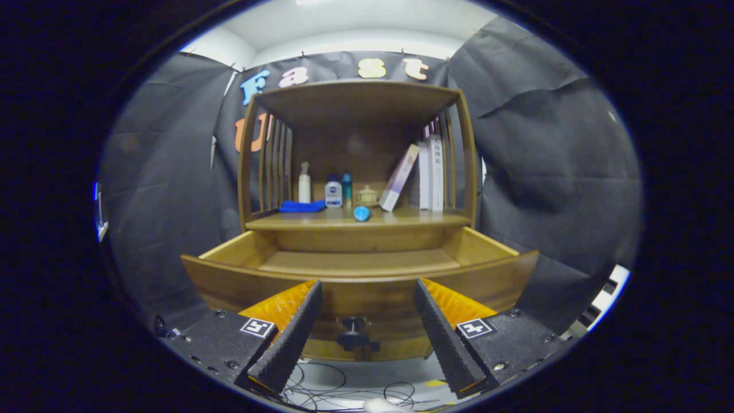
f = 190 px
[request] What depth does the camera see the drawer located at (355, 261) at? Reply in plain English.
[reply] I'd say 423 millimetres.
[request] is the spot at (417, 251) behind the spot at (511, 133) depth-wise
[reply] No.
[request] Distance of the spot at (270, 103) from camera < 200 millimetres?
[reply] No.
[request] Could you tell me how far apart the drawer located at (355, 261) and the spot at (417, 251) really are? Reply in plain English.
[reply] The distance is about 171 millimetres.
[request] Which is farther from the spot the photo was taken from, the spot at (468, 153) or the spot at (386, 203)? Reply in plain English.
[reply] The spot at (386, 203) is more distant.
